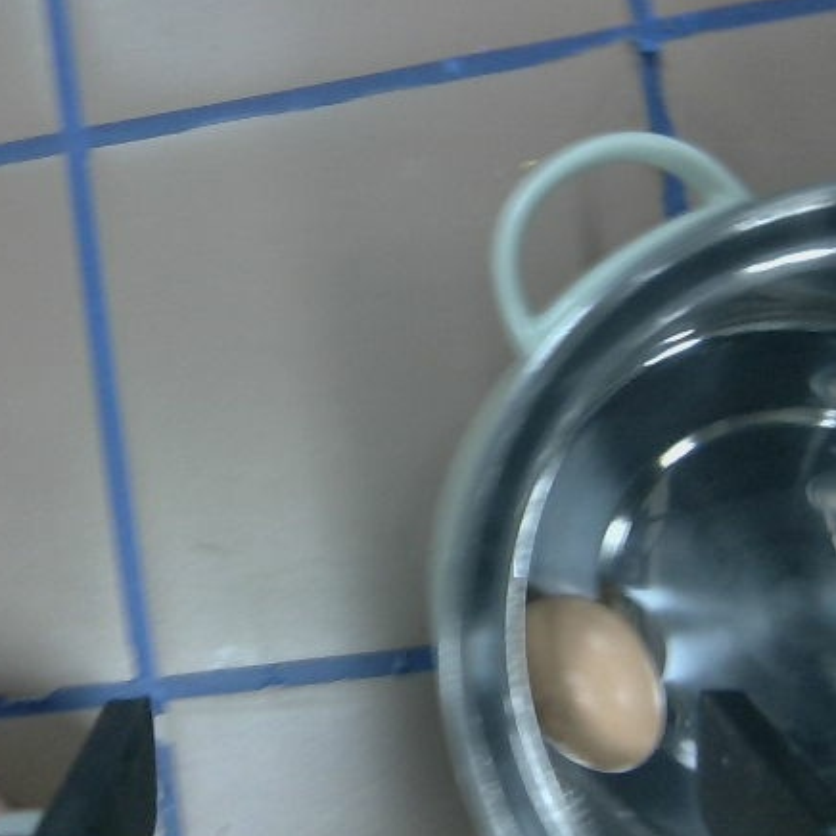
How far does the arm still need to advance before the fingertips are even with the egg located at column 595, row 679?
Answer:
Approximately 0.132 m.
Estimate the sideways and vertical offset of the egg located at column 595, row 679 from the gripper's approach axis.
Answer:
Move 0.069 m to the right and 0.050 m down.
